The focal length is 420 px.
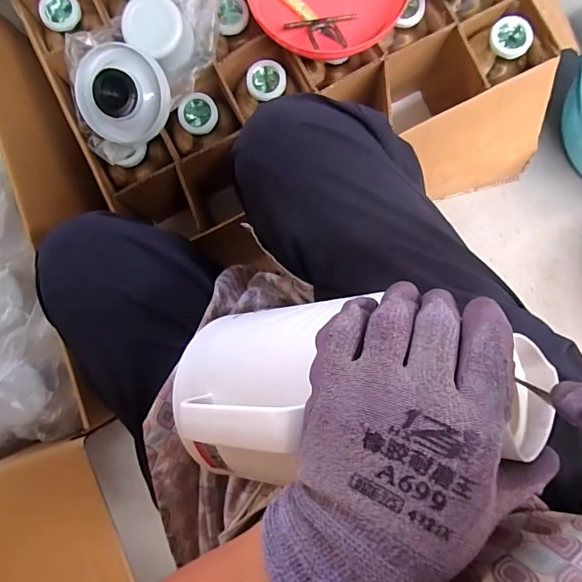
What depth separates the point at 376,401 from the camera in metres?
0.168

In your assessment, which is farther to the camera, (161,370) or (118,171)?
(118,171)

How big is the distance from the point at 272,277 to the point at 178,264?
128 millimetres

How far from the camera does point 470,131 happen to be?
25.14 inches

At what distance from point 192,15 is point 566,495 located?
2.315 ft

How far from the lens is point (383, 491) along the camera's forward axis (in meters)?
0.163

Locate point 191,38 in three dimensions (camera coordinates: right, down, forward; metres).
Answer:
(-0.146, -0.371, 0.620)

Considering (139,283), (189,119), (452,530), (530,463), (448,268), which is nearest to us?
(452,530)

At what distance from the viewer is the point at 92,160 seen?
61.5cm

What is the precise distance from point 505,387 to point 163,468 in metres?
0.275

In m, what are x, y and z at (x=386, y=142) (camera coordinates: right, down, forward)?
(0.088, -0.138, 0.391)

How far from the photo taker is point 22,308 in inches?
21.88

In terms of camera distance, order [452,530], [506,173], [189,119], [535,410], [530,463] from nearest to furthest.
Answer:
[452,530]
[530,463]
[535,410]
[189,119]
[506,173]

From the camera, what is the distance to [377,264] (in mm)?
343

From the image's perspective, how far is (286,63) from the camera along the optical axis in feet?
2.126

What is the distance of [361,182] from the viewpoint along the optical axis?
336 millimetres

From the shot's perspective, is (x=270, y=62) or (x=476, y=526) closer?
(x=476, y=526)

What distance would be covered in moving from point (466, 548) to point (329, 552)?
0.054 m

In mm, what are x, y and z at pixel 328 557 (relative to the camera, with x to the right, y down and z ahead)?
(15, 106, 168)

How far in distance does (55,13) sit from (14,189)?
0.947 ft

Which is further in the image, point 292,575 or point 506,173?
point 506,173

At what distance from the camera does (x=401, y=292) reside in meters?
0.211

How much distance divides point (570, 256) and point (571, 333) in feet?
0.472
